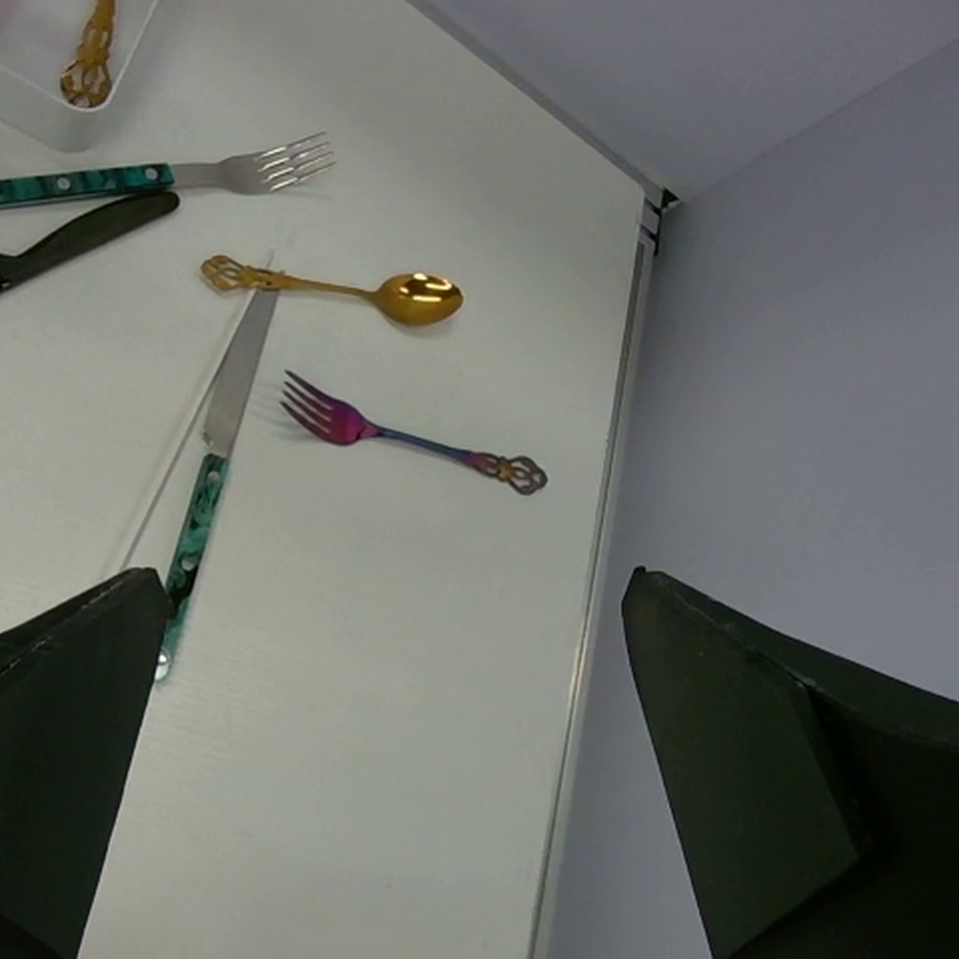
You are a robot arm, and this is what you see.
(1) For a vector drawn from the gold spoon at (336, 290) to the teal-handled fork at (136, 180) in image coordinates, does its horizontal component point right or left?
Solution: left
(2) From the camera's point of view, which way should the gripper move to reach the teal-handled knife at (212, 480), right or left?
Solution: left
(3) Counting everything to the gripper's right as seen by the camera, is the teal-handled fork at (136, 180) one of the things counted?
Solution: no
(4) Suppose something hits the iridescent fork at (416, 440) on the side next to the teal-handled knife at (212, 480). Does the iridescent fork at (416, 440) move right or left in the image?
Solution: right
